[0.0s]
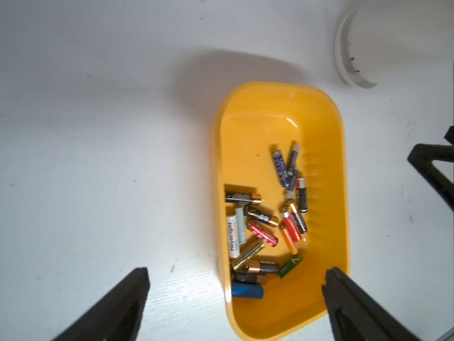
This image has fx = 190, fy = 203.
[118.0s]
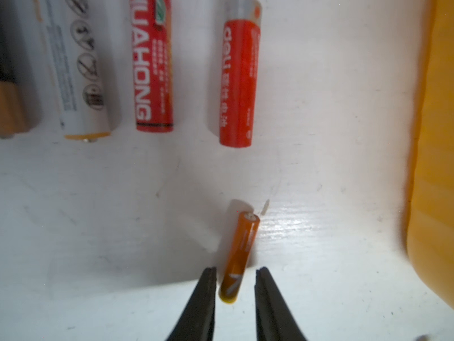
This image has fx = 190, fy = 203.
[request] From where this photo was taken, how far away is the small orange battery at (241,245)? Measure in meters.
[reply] ~0.090 m
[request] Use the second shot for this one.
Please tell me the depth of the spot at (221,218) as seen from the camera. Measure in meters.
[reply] ~0.094 m
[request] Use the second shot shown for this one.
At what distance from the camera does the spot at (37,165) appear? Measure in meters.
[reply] ~0.080 m
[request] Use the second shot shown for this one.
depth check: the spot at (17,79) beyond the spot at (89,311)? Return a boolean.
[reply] False
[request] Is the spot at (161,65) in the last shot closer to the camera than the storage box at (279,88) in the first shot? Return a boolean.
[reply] True
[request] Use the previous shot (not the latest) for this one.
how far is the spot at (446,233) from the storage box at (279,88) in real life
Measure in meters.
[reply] ~0.578 m
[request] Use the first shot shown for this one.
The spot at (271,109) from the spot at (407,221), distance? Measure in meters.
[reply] ~0.385 m
